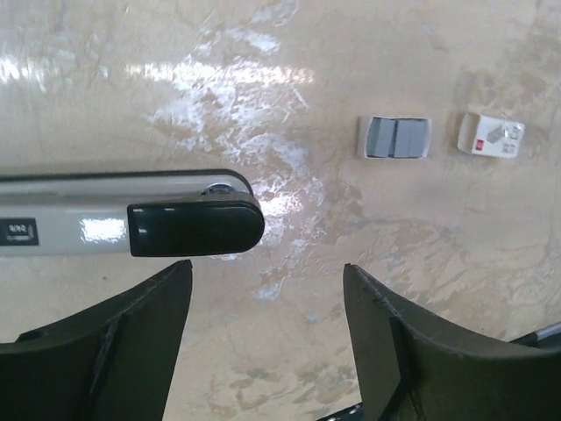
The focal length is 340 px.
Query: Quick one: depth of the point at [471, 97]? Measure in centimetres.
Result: 28.1 centimetres
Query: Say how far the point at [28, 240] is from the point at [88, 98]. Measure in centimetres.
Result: 8.0 centimetres
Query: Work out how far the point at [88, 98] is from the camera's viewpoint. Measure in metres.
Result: 0.179 metres
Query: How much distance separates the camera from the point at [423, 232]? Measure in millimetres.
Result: 299 millimetres
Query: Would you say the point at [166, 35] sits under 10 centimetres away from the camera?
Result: no
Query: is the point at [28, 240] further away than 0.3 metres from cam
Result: no
